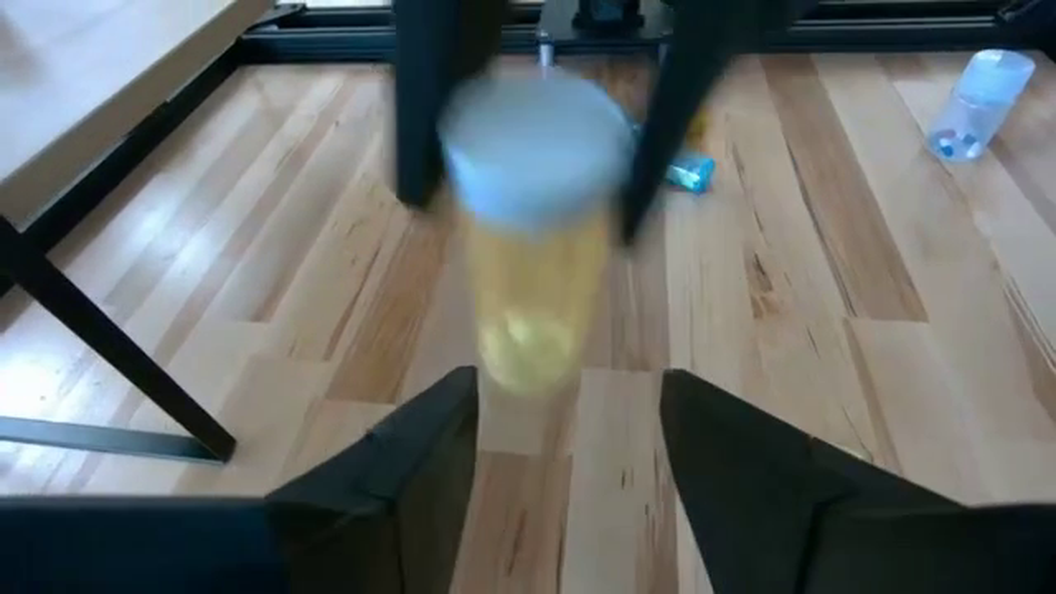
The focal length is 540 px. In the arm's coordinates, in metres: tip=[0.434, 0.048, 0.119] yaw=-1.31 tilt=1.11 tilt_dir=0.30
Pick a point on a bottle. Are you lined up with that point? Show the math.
Bottle: at (999, 71)
Going straight down, the gripper lands at: (581, 394)
Offset right in the image ≈ 0.264 m
Offset up in the image ≈ 0.256 m
Image right, in the arm's axes = (cos(yaw), sin(yaw)) = (cos(-1.31), sin(-1.31)) = (0.258, -0.966)
Image up, in the arm's axes = (-sin(yaw), cos(yaw)) = (0.966, 0.258)
Move = offset right * image right + offset up * image up = 0.264 * (0.258, -0.966) + 0.256 * (0.966, 0.258) = (0.315, -0.189) m
Goal = tip + move = (0.434, 0.048) + (0.315, -0.189) = (0.749, -0.141) m
Length of the move = sqrt(0.315^2 + (-0.189)^2) = 0.367 m
Lined up (within 0.02 m)? 0.367 >= 0.02, so no
